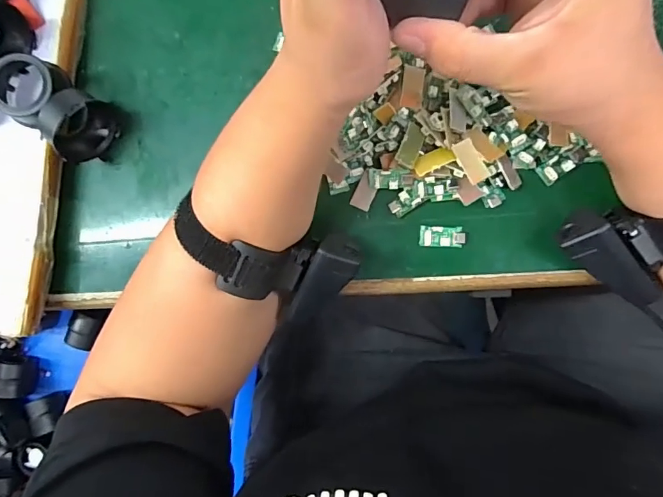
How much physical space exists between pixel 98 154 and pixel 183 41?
0.376 ft

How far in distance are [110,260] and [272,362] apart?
7.38 inches

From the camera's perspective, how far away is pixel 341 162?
1.117 ft

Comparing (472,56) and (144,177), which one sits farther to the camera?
(144,177)

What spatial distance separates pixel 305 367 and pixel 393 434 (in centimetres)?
12.4

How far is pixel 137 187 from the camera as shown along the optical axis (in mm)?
374

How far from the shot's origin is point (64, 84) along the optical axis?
1.148 ft

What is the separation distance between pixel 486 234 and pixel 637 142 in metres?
0.113

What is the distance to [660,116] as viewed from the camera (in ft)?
0.739

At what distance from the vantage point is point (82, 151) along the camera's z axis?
361 millimetres

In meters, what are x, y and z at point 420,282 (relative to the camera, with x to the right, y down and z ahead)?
(0.066, 0.025, 0.339)

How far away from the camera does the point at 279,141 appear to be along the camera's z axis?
0.780 ft

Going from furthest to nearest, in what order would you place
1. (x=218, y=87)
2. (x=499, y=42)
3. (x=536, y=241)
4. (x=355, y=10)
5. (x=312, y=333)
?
(x=312, y=333)
(x=218, y=87)
(x=536, y=241)
(x=499, y=42)
(x=355, y=10)

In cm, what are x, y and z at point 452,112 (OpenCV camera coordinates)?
(8.4, -9.5, 31.7)

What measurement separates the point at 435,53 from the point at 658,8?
9.14 inches

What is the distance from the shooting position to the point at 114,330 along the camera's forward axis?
0.307 m

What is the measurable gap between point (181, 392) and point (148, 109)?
0.742ft

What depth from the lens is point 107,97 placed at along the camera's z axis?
1.228ft

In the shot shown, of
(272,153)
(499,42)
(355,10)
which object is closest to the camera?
(355,10)

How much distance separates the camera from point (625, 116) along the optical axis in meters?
0.226

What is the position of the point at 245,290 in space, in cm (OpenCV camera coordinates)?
(-5.3, 2.6, 27.7)

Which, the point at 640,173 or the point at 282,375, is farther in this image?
the point at 282,375
